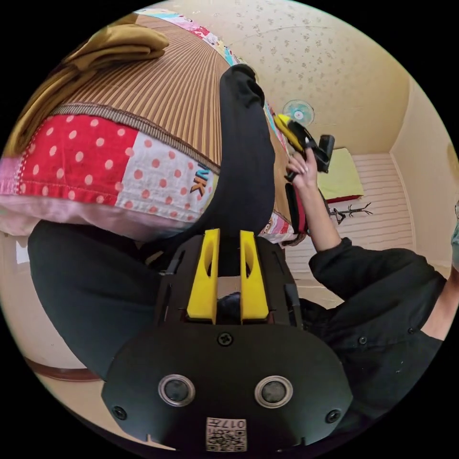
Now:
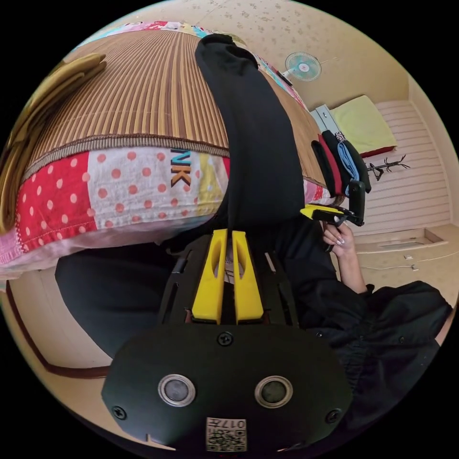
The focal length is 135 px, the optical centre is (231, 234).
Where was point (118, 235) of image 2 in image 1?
[123, 221]
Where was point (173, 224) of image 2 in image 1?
[175, 225]
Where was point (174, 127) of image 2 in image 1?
[202, 145]
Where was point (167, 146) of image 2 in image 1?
[197, 159]
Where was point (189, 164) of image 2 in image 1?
[206, 180]
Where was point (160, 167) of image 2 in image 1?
[188, 174]
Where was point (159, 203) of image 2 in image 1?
[177, 203]
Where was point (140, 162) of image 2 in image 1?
[176, 164]
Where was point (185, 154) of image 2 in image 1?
[206, 171]
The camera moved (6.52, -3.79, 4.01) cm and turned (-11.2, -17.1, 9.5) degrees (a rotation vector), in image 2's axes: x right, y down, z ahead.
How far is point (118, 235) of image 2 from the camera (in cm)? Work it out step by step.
Same point in image 1: (123, 221)
Lens distortion: too large to triangulate
Estimated depth ≈ 17.1 cm
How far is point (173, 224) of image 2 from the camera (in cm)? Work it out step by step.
Same point in image 1: (175, 225)
Lens distortion: small
Corrected for the turn = (175, 225) rotated by (11.2, 17.1, -9.5) degrees = (214, 205)
Disparity in x = 214 − 173 = 41 px
Pixels from centre = 214 − 231 = -17 px
Depth = (focal length × move right − pixels from centre × move ahead) ÷ disparity = (135 × 6.52 − (-17) × 4.01) ÷ 41 = (880.2 − (-68.17)) ÷ 41 = 948.37 ÷ 41 = 23.1 cm
